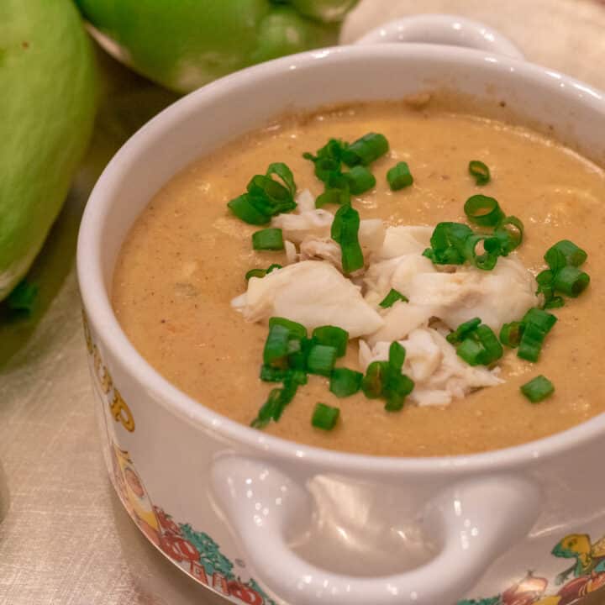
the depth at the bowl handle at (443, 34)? ~0.42 m
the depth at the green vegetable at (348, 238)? ~0.35 m
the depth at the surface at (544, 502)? ~0.30 m
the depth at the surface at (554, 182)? ~0.39 m
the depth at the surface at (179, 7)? ~0.43 m
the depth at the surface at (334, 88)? ~0.41 m
